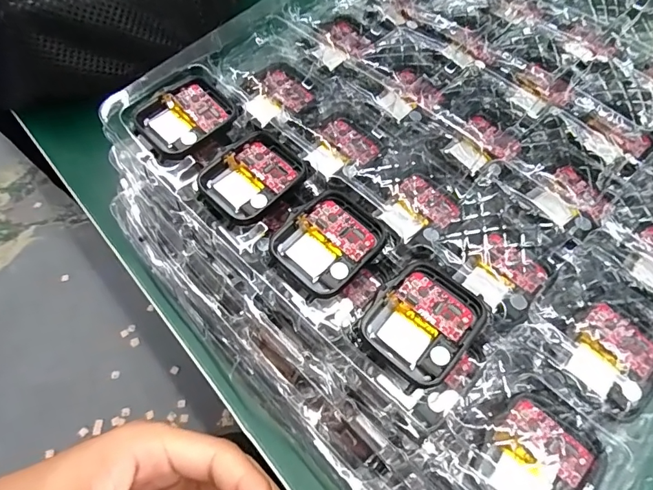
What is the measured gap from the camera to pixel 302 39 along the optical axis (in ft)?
0.812

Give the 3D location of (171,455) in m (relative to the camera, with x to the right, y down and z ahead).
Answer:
(-0.070, 0.095, 0.196)

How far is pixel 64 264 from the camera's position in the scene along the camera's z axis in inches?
40.68

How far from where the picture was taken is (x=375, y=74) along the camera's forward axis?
0.234 m

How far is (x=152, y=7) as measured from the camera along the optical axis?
0.309 m

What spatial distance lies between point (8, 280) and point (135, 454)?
3.434 ft

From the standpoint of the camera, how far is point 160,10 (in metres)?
0.313

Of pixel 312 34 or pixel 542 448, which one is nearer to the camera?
pixel 542 448

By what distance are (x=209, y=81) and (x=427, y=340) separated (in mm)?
171

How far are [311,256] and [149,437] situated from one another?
11.3 centimetres

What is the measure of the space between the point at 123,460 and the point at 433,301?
0.498 ft

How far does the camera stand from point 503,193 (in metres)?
0.197

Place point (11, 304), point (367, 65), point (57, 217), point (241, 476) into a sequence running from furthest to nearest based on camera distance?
point (57, 217), point (11, 304), point (367, 65), point (241, 476)

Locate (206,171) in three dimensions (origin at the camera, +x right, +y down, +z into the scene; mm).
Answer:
(-56, -34, 203)

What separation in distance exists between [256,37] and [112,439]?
22.0 cm

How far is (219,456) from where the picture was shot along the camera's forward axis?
0.196 metres

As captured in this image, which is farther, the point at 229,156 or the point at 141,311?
the point at 141,311

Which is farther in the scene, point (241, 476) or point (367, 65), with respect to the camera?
point (367, 65)

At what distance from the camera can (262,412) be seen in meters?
0.241

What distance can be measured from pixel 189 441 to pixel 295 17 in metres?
0.235

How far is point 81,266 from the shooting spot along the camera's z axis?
3.393 ft

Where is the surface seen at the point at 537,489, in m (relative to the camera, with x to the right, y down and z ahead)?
(0.074, 0.086, 0.152)

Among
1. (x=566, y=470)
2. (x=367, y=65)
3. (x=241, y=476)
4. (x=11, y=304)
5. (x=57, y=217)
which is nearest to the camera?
(x=566, y=470)
